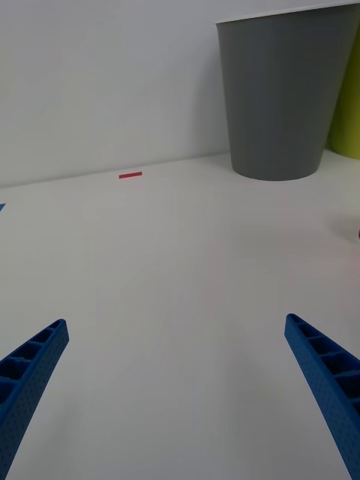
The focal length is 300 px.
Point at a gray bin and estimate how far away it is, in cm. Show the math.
Pixel: (281, 91)
Edges: (225, 102), (339, 90)
Size in the image = √((339 − 225)² + (102 − 90)²) = 115 px
True size ≈ 16.7 cm
Distance from the camera = focal length × true size ÷ size in the image = 300 × 16.7 ÷ 115 = 43.6 cm
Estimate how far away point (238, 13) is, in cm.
49.8
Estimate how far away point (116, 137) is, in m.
0.583
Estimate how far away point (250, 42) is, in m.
0.385
